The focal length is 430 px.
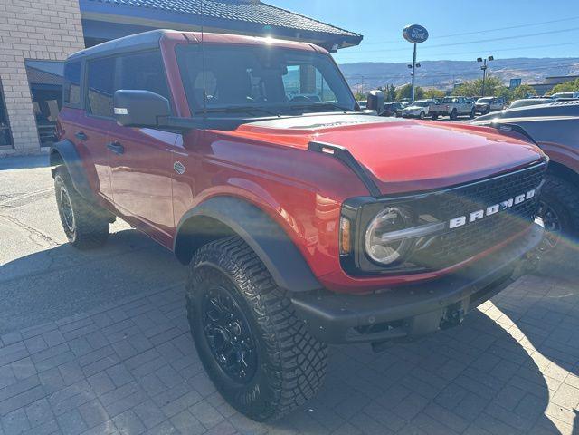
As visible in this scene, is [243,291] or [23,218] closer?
[243,291]

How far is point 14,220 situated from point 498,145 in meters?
6.42

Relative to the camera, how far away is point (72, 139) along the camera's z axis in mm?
4445

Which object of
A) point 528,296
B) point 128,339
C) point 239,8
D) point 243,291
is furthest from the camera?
point 239,8

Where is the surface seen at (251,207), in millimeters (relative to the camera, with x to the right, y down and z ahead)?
(-198, -49, 2207)

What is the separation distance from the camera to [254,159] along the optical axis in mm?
2211

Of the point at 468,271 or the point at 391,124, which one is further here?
the point at 391,124

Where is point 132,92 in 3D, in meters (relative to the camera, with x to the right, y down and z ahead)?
(-0.92, -0.73, 2.51)

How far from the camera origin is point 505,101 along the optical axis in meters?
43.8

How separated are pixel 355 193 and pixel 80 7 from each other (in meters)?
13.7

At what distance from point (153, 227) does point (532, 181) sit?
2690 mm

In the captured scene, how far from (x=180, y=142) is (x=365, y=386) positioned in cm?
194

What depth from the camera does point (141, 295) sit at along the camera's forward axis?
12.8ft

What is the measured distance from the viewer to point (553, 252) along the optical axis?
171 inches

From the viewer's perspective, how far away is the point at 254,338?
2.18 metres

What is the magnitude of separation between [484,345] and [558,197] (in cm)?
178

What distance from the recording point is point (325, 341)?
188cm

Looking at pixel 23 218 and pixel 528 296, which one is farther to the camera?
pixel 23 218

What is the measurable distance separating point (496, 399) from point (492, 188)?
4.13 ft

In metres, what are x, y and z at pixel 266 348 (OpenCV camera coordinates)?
(-0.11, 0.64, 2.09)

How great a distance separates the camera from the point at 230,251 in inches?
89.0

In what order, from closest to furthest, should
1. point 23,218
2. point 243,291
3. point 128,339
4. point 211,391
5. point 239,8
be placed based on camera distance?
point 243,291
point 211,391
point 128,339
point 23,218
point 239,8

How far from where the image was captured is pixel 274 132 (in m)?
2.41
